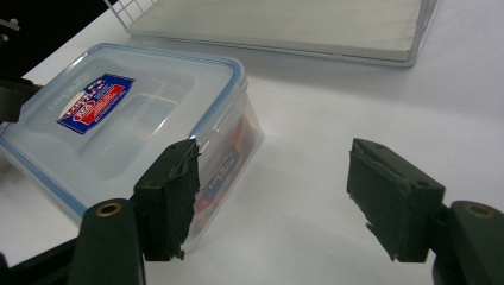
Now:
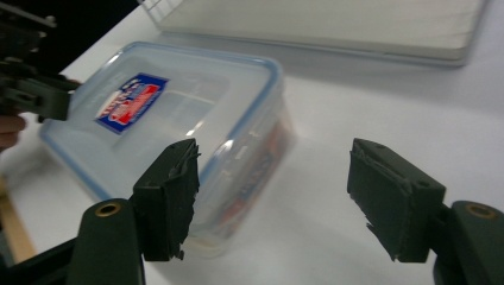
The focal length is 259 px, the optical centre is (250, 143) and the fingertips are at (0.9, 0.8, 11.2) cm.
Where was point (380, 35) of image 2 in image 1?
[338, 38]
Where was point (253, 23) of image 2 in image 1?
[221, 26]
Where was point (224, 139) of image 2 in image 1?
[187, 136]
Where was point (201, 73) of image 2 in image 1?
[166, 73]
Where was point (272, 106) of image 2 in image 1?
[235, 102]
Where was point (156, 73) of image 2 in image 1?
[122, 73]
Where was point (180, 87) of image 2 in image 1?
[144, 87]
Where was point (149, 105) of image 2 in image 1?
[113, 105]
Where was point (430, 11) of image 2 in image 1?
[383, 17]
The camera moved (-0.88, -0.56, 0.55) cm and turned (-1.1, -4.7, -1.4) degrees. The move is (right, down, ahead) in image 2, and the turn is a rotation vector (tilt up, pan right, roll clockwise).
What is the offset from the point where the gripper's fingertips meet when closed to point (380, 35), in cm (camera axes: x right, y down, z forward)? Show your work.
Same point in image 1: (338, 38)
Lens distortion: small
Corrected for the turn = (338, 38) rotated by (1.1, 4.7, 1.4) degrees = (366, 31)
Parallax in x = 366 − 380 = -14 px
Pixels from centre = 366 − 250 = 116 px
Depth = (focal length × move right − pixels from centre × move ahead) / parallax = (259 × (-0.88) − 116 × 0.55) / (-14) = (-227.92 − 63.8) / (-14) = -291.72 / (-14) = 20.8 cm
Right of the camera = (x − centre x) × depth / focal length = (380 − 250) × 20.8 / 259 = 10.4 cm
Down from the camera = (y − centre y) × depth / focal length = (35 − 143) × 20.8 / 259 = -8.7 cm
From the fingertips = (right, down, depth) − fingertips = (10.4, -8.7, 20.8) − (0.9, 0.8, 11.2) = (9.5, -9.5, 9.6) cm
Is that point where the fingertips would close? no
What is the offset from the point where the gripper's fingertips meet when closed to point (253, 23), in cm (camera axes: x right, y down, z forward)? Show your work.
Same point in image 1: (221, 26)
Lens distortion: small
Corrected for the turn = (221, 26) rotated by (1.1, 4.7, 1.4) degrees = (245, 20)
Parallax in x = 245 − 253 = -8 px, too small to triangulate
Estimated depth ≈ 30.4 cm
Right of the camera = (x − centre x) × depth / focal length = (253 − 250) × 30.4 / 259 = 0.4 cm
Down from the camera = (y − centre y) × depth / focal length = (23 − 143) × 30.4 / 259 = -14.1 cm
From the fingertips = (right, down, depth) − fingertips = (0.4, -14.1, 30.4) − (0.9, 0.8, 11.2) = (-0.5, -14.9, 19.2) cm
Is that point where the fingertips would close? no
